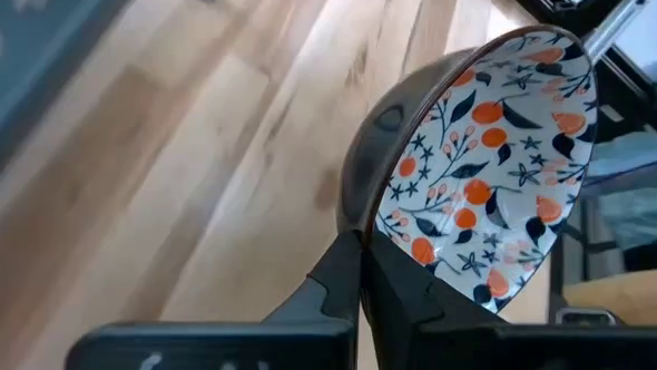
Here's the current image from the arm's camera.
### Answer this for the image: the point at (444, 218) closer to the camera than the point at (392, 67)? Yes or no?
yes

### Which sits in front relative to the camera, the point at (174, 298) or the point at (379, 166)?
point at (379, 166)

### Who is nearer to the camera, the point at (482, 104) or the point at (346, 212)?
point at (346, 212)

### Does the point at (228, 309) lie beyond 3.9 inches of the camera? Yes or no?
yes

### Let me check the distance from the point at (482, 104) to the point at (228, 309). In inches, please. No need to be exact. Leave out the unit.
7

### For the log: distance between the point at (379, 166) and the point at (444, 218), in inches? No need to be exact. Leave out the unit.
3

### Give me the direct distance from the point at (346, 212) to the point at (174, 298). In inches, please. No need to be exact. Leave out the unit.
5

